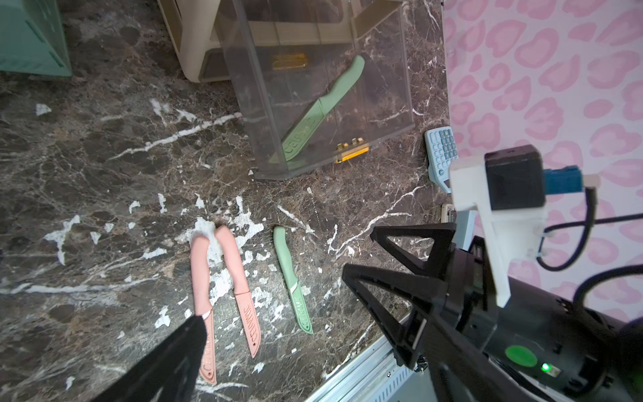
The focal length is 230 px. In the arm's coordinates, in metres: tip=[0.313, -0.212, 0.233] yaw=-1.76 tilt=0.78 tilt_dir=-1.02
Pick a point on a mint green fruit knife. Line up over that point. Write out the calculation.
Mint green fruit knife: pixel (284, 257)
Where the gripper would land: (208, 250)
Offset right in the image: about 0.098 m
Offset up in the image: about -0.019 m
Image right, in the arm's axes = (cos(yaw), sin(yaw)) = (cos(-1.76), sin(-1.76)) = (-0.188, -0.982)
Image up, in the arm's axes = (-sin(yaw), cos(yaw)) = (0.982, -0.188)
Move = offset right * image right + offset up * image up = 0.098 * (-0.188, -0.982) + (-0.019) * (0.982, -0.188) = (-0.037, -0.093) m
New position = tip + move = (0.313, -0.212) + (-0.037, -0.093) = (0.276, -0.305) m
Distance to move = sqrt((-0.037)^2 + (-0.093)^2) = 0.100 m
Lined up already (within 0.02 m)? 0.100 >= 0.02, so no
